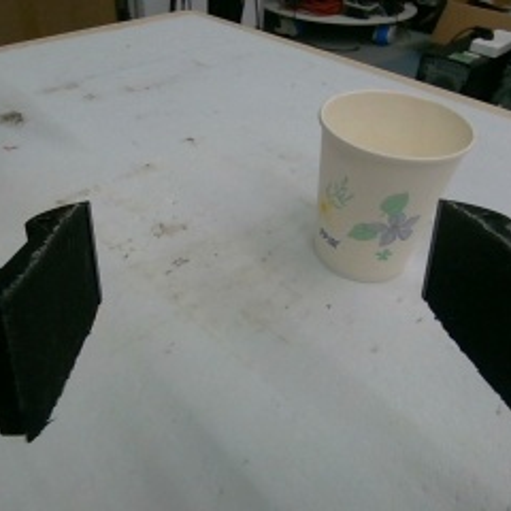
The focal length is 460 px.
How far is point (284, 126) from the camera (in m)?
0.390
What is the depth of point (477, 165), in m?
0.346
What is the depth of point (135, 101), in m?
0.422
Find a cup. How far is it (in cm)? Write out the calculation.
Location: (416, 126)
Edge pixels: (391, 274), (398, 91)
Span in pixels = sqrt((398 - 391)^2 + (274 - 91)^2) = 183 px
True span: about 9.6 cm
Depth = focal length * true span / span in pixels = 460 * 9.6 / 183 = 24.1 cm
